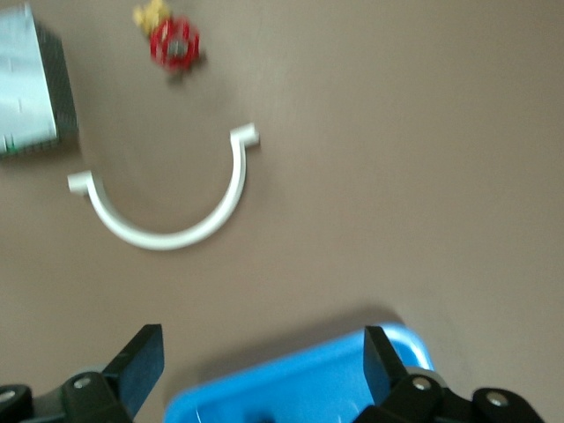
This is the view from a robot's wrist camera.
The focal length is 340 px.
pixel [449, 294] camera distance (meters): 0.341
camera range to pixel [386, 103] (meters): 0.350
the white curved clip located at [167, 241] observed depth (meters): 0.336
